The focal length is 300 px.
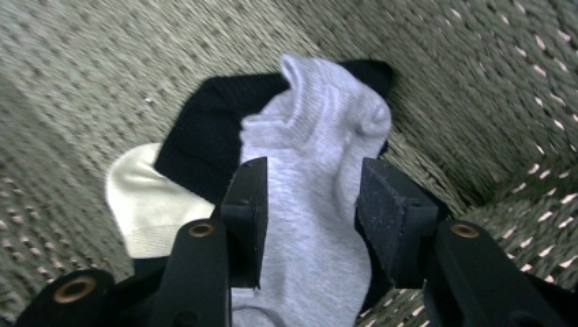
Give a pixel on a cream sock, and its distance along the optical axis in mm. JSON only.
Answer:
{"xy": [143, 198], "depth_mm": 169}

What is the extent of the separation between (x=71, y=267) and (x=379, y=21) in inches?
9.60

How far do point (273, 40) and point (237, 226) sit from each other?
0.144m

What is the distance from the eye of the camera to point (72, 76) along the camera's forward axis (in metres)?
0.198

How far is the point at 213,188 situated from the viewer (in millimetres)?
165

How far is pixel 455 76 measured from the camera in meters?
0.168

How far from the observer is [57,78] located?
0.199 meters

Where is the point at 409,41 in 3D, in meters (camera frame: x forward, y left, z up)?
(0.172, -0.071, 0.071)

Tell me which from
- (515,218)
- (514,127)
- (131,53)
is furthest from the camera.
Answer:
(131,53)

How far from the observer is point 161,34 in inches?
7.44

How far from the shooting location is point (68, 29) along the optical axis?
196mm

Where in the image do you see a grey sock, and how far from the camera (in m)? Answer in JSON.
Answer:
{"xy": [321, 136], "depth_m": 0.144}

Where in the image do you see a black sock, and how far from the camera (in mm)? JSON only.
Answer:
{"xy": [205, 143], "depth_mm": 170}

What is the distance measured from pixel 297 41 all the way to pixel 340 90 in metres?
0.064

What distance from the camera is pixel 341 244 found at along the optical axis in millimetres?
144

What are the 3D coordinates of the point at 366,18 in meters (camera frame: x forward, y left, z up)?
(0.174, -0.046, 0.086)

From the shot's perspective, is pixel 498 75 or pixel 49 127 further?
pixel 49 127

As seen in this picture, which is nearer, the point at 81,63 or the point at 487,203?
the point at 487,203

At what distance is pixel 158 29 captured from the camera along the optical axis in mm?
189

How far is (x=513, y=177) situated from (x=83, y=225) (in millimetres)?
275
